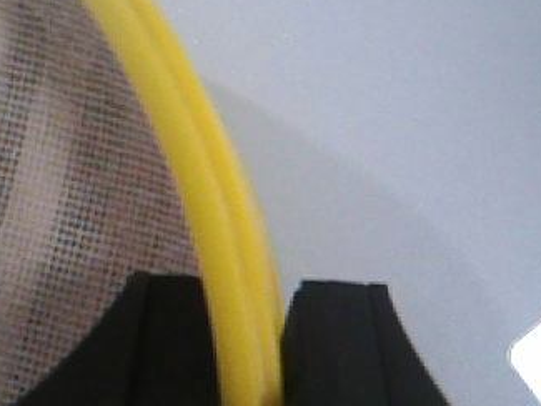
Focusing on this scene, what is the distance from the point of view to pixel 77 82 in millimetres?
151

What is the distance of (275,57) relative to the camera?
0.235m

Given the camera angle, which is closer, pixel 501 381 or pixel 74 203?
pixel 74 203

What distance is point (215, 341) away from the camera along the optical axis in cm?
9.7

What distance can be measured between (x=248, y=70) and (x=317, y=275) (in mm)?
62

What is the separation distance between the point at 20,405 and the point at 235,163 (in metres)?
0.039

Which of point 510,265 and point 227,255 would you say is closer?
point 227,255

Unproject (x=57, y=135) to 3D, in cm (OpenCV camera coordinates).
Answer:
(-4.0, -1.3, 15.2)

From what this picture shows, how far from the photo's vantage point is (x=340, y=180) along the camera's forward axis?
0.232m

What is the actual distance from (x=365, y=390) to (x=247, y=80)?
15.5 cm

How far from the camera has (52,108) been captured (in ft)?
0.499

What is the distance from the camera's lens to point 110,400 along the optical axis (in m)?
0.084

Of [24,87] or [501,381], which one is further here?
[501,381]

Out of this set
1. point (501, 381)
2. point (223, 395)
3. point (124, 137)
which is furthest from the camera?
point (501, 381)

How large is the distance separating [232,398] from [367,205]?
0.469 ft

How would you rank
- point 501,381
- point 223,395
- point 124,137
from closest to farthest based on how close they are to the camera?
point 223,395, point 124,137, point 501,381

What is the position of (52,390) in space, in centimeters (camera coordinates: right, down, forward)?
(-2.2, 1.9, 8.5)

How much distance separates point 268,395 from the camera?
0.312 feet

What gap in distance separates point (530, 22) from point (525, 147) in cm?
3.7

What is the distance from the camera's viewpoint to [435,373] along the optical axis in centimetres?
22.7

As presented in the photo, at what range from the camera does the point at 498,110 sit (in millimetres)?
234

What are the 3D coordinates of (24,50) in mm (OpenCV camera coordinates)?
(-47, -29, 153)
